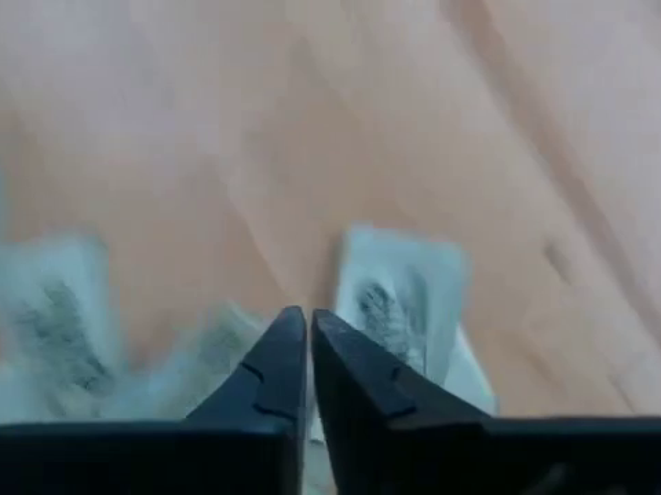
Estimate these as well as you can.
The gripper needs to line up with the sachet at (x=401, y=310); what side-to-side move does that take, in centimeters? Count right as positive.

2.6

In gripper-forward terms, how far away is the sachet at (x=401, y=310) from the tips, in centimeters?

1.8

